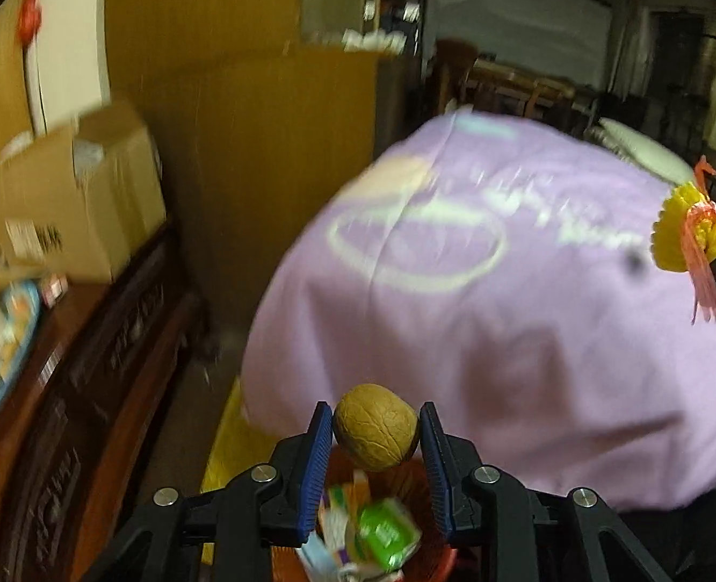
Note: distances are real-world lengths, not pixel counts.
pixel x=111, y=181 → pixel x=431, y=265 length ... 47 centimeters
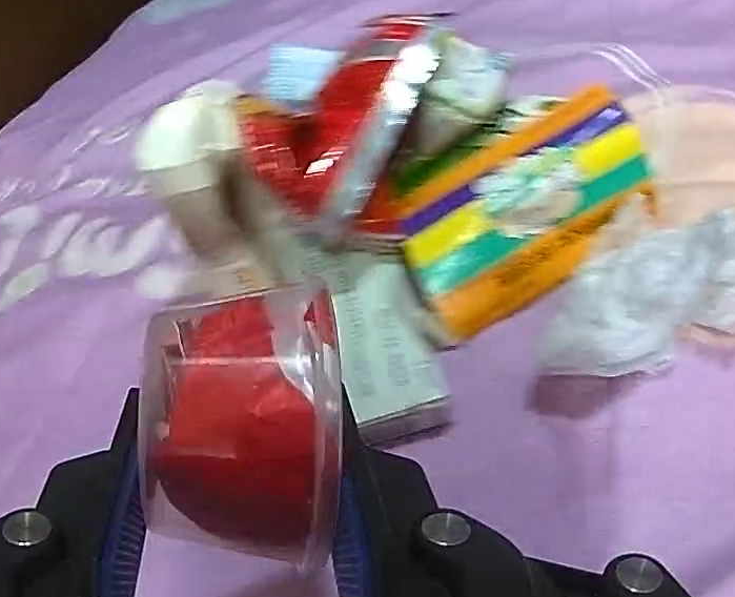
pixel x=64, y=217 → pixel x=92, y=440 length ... 19 centimeters
